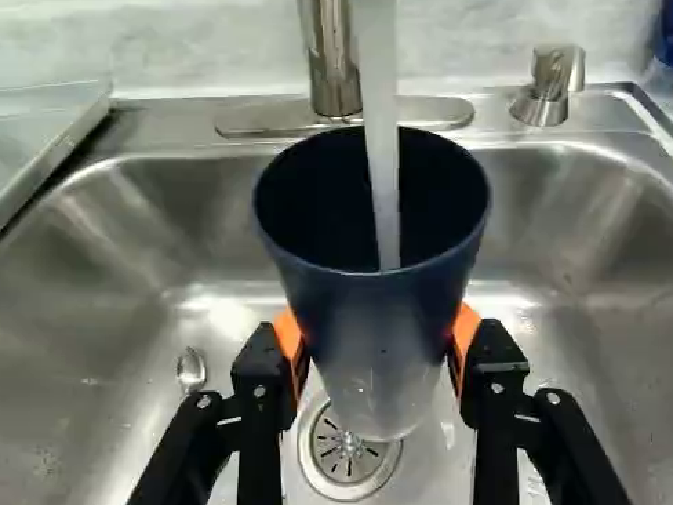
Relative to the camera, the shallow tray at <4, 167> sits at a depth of 0.313 meters.
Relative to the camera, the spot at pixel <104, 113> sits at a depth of 0.353 meters.
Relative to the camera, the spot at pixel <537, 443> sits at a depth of 0.104 meters.
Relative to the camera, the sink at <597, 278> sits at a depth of 0.257 meters.
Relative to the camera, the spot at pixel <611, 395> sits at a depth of 0.252 meters.
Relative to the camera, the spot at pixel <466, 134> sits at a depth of 0.268 meters.
